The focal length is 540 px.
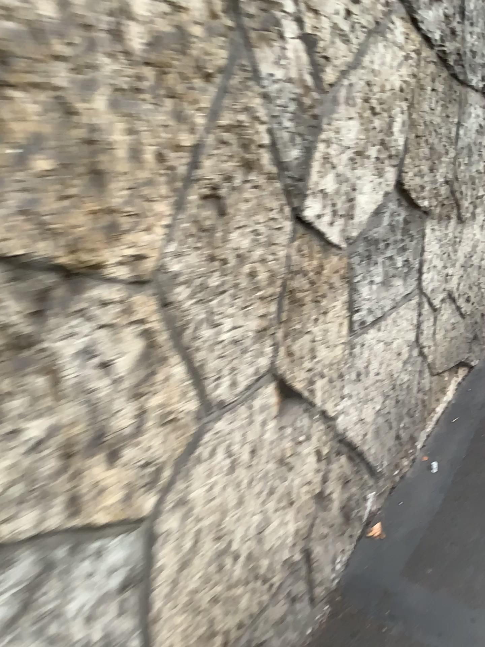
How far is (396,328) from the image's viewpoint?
1.59 meters

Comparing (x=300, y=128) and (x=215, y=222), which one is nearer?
(x=215, y=222)

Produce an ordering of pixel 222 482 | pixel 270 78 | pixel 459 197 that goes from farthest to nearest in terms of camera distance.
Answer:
1. pixel 459 197
2. pixel 222 482
3. pixel 270 78

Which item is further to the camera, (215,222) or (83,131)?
(215,222)

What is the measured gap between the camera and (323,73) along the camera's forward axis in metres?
1.03

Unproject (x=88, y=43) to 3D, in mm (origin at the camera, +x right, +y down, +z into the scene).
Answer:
(-175, -313, 614)

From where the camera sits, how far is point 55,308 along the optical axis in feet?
2.08

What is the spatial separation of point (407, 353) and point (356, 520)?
0.53 m

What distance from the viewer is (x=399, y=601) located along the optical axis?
144 cm

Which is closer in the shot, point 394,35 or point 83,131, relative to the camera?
point 83,131

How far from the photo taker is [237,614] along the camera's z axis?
1094 millimetres

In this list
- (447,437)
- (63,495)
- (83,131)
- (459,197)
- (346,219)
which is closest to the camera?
(83,131)

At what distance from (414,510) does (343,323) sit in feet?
2.57

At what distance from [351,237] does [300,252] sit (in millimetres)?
235

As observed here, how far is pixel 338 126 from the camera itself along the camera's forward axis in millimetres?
1114

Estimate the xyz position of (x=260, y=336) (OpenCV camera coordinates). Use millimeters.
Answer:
(35, 37, 1005)

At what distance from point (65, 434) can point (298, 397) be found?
1.97ft

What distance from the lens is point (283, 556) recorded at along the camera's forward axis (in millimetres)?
1216

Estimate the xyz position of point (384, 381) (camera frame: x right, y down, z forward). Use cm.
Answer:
(42, 19, 159)

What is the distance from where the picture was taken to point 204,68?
77 cm

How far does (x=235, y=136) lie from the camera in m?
0.85

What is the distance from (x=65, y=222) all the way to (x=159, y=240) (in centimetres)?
15

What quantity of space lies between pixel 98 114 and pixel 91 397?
35cm
